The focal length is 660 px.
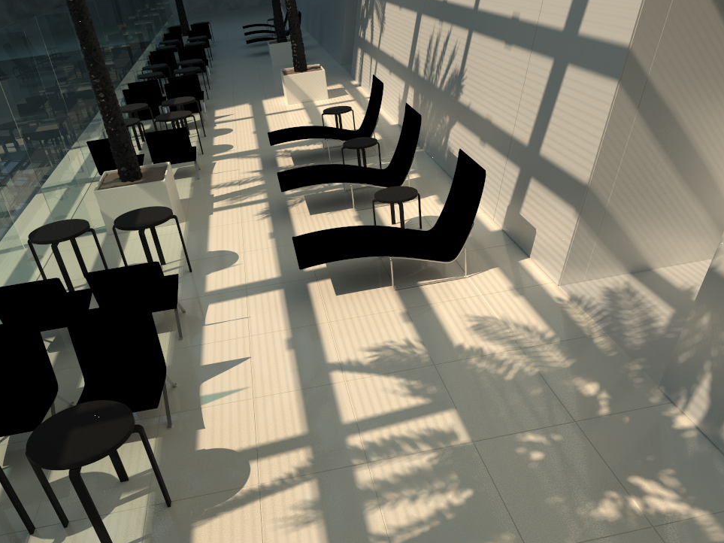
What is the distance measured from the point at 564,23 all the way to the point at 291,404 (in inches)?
192

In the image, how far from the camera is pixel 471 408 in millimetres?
5217

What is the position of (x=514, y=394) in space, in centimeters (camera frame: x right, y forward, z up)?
(127, 533, -101)

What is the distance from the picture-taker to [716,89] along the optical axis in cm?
642

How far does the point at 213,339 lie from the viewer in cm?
671

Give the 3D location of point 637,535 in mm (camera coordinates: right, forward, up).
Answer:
(1726, 3860, -1629)

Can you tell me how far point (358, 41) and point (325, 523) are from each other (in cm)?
1612

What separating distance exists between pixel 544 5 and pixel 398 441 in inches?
210

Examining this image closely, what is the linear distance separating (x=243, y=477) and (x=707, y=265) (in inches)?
211

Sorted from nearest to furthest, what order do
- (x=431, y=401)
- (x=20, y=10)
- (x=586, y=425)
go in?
(x=586, y=425) → (x=431, y=401) → (x=20, y=10)

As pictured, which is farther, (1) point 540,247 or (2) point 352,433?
(1) point 540,247

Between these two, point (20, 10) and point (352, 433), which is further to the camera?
point (20, 10)

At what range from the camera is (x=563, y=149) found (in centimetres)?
712

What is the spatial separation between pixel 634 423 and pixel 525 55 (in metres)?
4.93

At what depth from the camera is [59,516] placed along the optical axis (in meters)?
4.40

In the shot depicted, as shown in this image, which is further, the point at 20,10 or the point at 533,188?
the point at 20,10

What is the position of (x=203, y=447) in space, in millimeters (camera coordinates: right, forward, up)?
(-1276, 5113, -1400)

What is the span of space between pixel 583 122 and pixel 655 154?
75 cm

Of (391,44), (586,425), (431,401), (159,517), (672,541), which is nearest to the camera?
(672,541)

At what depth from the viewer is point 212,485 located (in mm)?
4692

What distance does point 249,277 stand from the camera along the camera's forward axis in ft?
26.2

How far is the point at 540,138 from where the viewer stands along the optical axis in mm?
7646

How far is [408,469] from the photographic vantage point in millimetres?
4629
